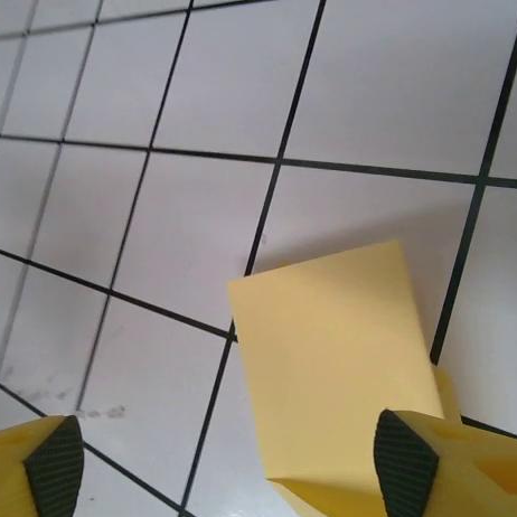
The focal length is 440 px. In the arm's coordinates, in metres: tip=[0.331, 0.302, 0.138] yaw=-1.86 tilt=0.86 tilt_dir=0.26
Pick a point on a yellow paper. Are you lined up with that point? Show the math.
Yellow paper: pixel (332, 357)
Where the gripper would land if lowered vertically: (365, 407)
Error right in the picture ≈ -0.011 m
Error up in the picture ≈ 0.021 m
Picture right, in the arm's axes = (cos(yaw), sin(yaw)) = (cos(-1.86), sin(-1.86)) = (-0.285, -0.958)
Picture up, in the arm's axes = (-sin(yaw), cos(yaw)) = (0.958, -0.285)
Move = error right × picture right + error up × picture up = -0.011 × (-0.285, -0.958) + 0.021 × (0.958, -0.285) = (0.023, 0.005) m
Target = tip + move = (0.331, 0.302) + (0.023, 0.005) = (0.354, 0.307) m
Length of the move = √(0.023² + 0.005²) = 0.024 m
Lined up (within 0.02 m)? 0.024 ≥ 0.02, so no
